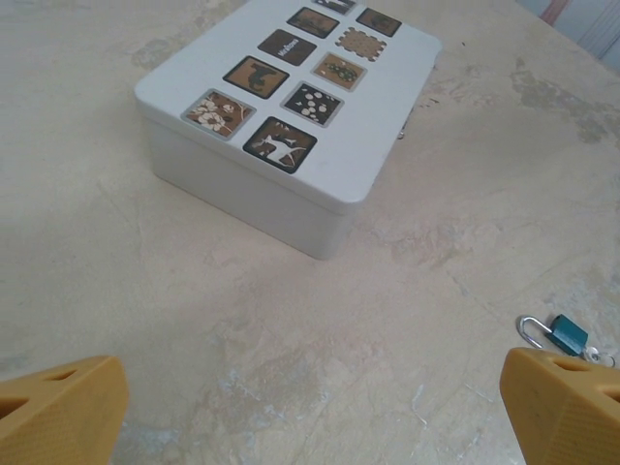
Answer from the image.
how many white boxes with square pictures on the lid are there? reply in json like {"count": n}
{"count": 1}
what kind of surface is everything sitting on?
a worn, scuffed beige surface
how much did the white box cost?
can't tell from a photo
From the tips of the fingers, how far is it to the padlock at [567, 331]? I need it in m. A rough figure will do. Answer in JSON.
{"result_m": 0.31}
